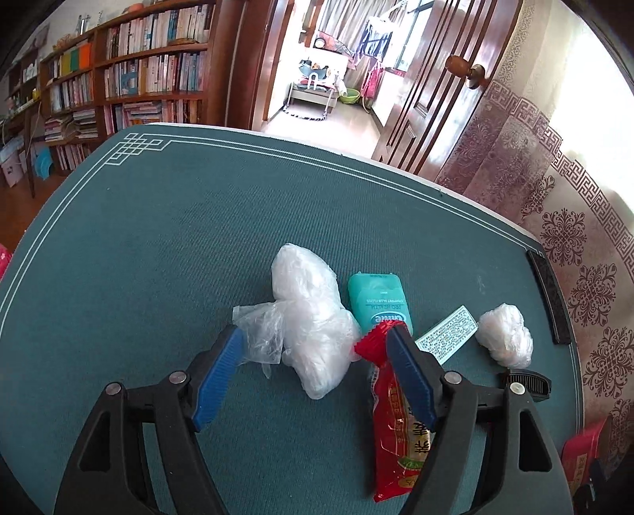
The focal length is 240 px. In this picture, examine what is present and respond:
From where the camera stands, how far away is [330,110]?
2827 millimetres

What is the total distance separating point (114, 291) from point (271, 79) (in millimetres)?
2334

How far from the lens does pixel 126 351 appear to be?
10.8cm

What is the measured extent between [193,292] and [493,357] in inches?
9.45

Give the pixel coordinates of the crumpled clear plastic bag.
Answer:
[313,317]

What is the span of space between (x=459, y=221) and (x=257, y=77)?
1.194 m

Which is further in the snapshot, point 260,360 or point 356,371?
point 356,371

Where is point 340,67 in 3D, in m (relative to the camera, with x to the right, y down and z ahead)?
(0.426, -3.173, 2.950)

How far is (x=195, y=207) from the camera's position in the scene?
183 mm

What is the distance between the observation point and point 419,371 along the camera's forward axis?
0.251 feet

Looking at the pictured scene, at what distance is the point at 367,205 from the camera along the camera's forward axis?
0.235 m

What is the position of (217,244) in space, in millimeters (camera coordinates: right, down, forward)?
(-70, -15, 168)

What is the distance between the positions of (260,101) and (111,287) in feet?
4.480

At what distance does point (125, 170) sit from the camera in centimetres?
18.8

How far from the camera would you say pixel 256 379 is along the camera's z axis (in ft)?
0.406

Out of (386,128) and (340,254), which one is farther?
(386,128)

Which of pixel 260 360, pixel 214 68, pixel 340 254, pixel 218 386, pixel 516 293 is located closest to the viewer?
pixel 218 386

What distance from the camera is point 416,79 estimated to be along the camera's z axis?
0.745m
